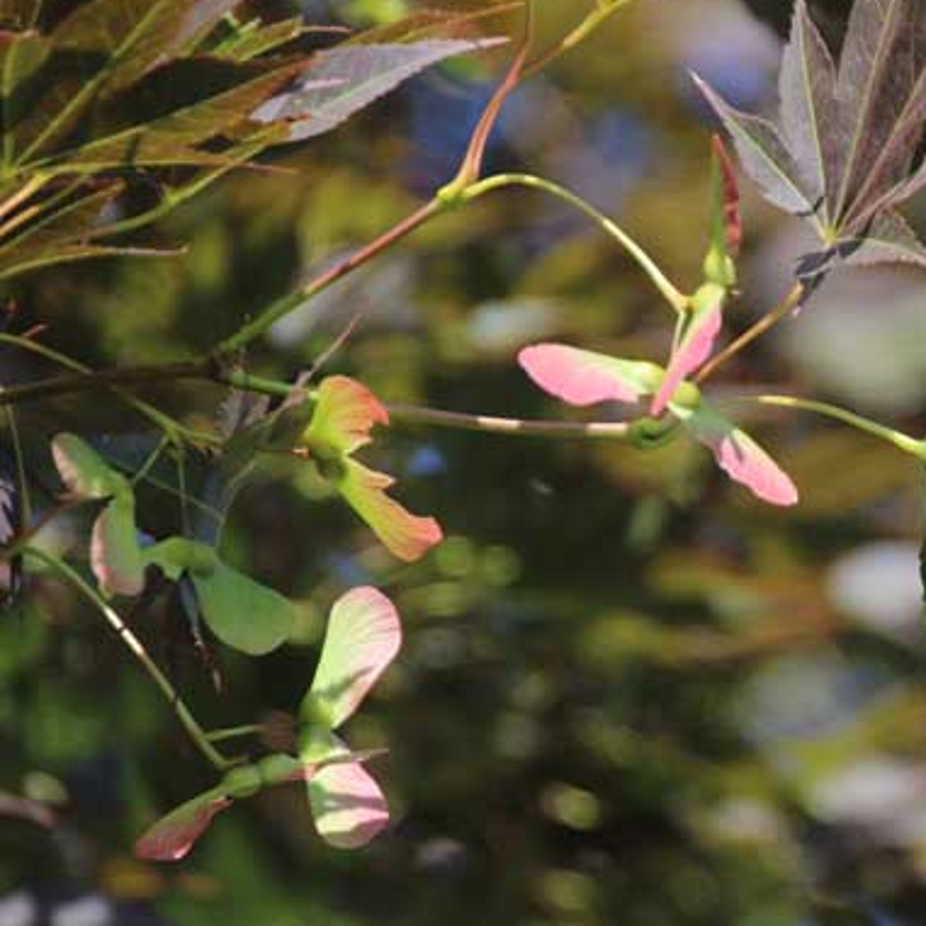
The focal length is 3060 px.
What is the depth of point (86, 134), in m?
0.354
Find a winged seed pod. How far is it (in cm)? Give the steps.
Pixel: (317, 747)
Opposite edges: (171, 861), (399, 618)
Apparent size = √((399 − 171)² + (861 − 618)²) = 333 px
Actual size ≈ 4.0 cm
Depth = focal length × actual size / apparent size = 3060 × 4.0 / 333 = 36.8 cm
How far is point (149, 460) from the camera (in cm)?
38.3
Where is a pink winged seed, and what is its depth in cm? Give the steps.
Pixel: (358, 647)
Opposite edges: (334, 725), (375, 589)
Apparent size = √((375 − 334)² + (725 − 589)²) = 142 px
Actual size ≈ 1.7 cm
Depth = focal length × actual size / apparent size = 3060 × 1.7 / 142 = 36.6 cm
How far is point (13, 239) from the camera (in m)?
0.369
